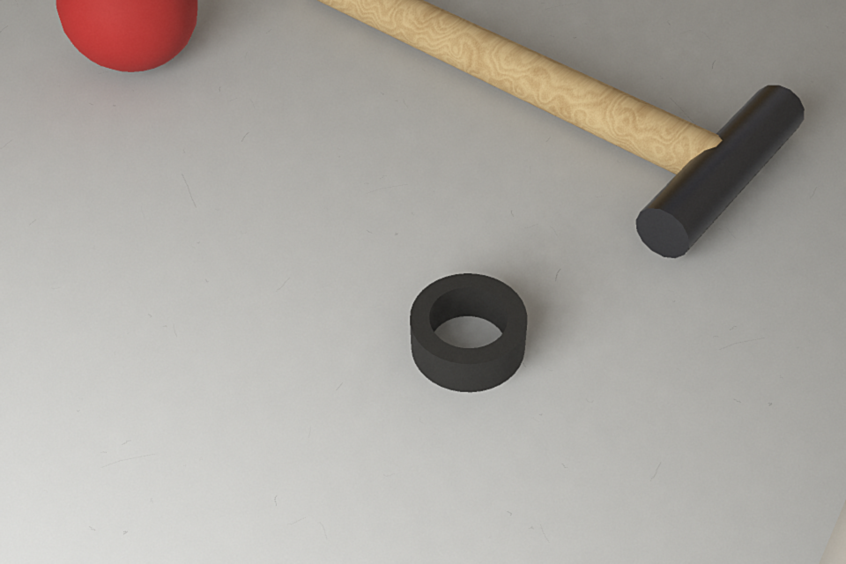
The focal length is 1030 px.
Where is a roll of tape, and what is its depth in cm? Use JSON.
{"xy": [474, 303], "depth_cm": 43.5}
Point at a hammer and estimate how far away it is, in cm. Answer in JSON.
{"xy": [608, 116], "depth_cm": 49.6}
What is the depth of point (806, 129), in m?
0.518
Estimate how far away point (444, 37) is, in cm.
54.0
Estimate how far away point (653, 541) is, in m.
0.371
